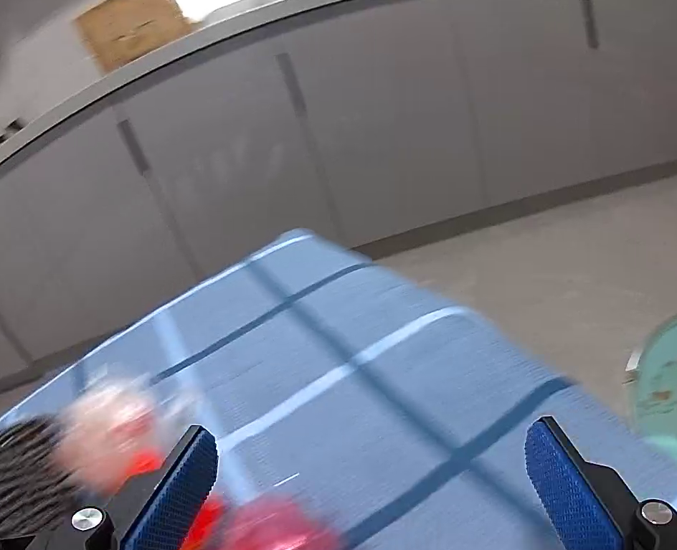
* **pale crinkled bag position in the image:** (106, 425)
